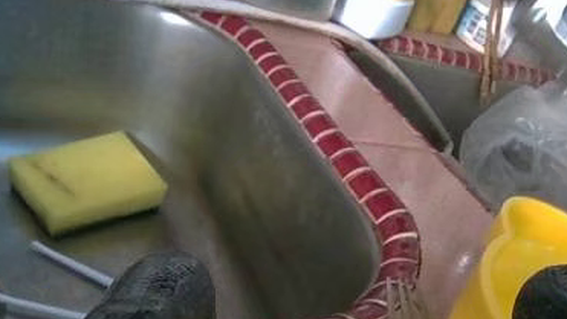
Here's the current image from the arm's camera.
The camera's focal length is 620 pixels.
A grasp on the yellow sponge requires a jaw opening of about 91 mm.
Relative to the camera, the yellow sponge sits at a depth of 434 mm.
